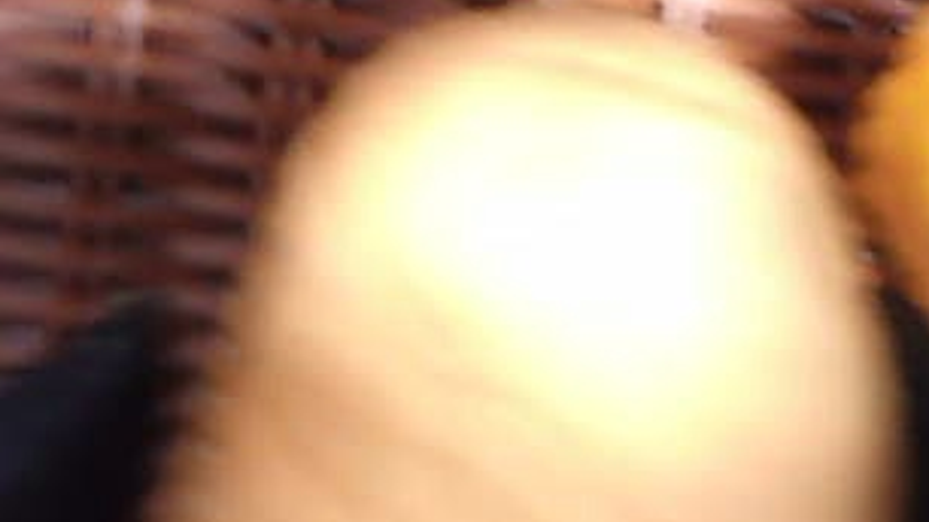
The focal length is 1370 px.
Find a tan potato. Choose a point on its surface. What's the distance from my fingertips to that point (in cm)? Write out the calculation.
Where the fingertips would meet: pixel (505, 338), depth: about 13.3 cm
Tan potato: pixel (526, 511), depth: about 9.4 cm
Ahead = object depth - fingertip depth = 9.4 - 13.3 = -3.9 cm
Right of the fingertips: about 0.2 cm
Down from the fingertips: about 0.4 cm
Distance = sqrt(ahead^2 + right^2 + down^2) = sqrt((-3.9)^2 + 0.2^2 + 0.4^2) = 3.9 cm
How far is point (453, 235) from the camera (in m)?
0.099
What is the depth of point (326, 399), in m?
0.099
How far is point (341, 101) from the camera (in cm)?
11.4
